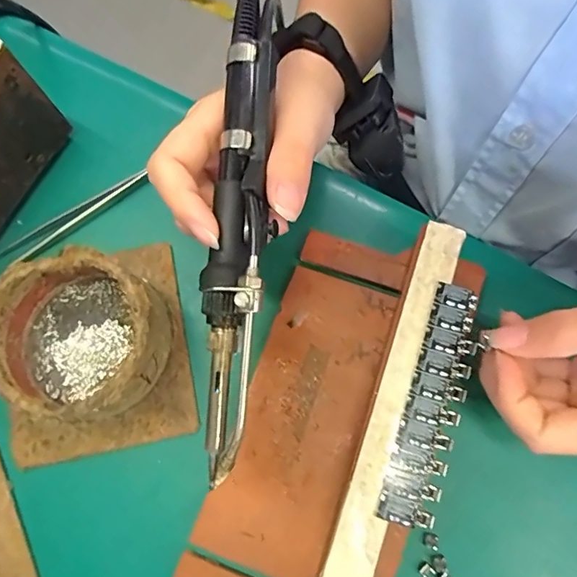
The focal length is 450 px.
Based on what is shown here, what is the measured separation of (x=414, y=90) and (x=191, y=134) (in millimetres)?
205

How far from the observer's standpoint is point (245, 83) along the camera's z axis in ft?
0.650

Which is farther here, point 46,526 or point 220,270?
point 46,526

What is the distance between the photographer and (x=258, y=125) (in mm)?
194

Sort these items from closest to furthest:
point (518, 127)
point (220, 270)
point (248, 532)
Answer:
point (220, 270)
point (248, 532)
point (518, 127)

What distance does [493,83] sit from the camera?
0.765 feet

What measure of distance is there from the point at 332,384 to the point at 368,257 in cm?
7.4

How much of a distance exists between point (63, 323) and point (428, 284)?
0.200 meters

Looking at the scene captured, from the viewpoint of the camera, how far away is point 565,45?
0.678ft

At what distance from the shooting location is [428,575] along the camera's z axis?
0.205 m

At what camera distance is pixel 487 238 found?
0.984 ft

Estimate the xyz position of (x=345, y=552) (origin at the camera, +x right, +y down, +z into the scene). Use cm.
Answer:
(2.4, 11.2, 18.0)

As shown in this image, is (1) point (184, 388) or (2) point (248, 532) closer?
(2) point (248, 532)

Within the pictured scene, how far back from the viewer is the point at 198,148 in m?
0.198

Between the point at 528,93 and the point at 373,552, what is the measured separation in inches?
8.87

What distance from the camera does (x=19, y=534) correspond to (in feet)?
0.733

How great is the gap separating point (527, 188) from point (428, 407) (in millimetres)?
143

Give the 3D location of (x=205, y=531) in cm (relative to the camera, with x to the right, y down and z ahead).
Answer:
(-4.1, 12.2, 21.5)

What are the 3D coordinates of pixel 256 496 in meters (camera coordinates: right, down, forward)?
(-0.016, 0.106, 0.219)

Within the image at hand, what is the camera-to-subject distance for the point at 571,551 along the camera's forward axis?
211 mm

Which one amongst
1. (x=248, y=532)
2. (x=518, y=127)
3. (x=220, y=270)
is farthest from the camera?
(x=518, y=127)

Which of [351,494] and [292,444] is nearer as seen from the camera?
[351,494]

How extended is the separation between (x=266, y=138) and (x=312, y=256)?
79 millimetres
